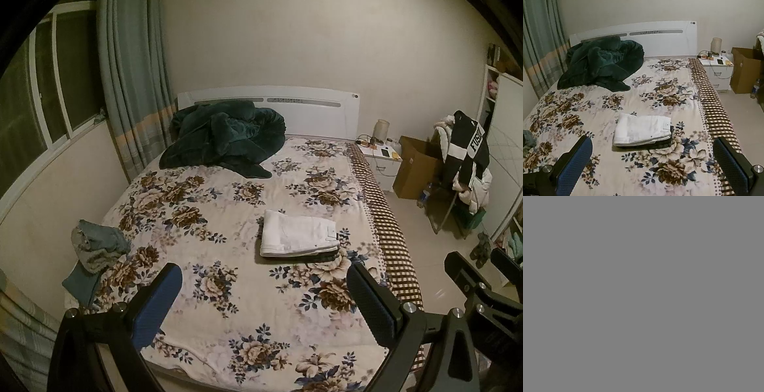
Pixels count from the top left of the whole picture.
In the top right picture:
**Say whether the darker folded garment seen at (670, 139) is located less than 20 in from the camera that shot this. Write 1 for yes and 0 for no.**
0

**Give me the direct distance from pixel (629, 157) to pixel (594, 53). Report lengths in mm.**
From pixel (629, 157) to pixel (594, 53) it is 1229 mm.

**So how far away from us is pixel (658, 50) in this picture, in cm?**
Pixel (658, 50) has a depth from the camera of 204.2 cm.

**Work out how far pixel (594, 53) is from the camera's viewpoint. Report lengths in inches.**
The distance between the lens and pixel (594, 53) is 60.8 in.

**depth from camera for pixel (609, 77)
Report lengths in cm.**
Seen from the camera, pixel (609, 77) lies at a depth of 152.2 cm.

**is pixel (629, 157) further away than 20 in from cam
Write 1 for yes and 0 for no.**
1

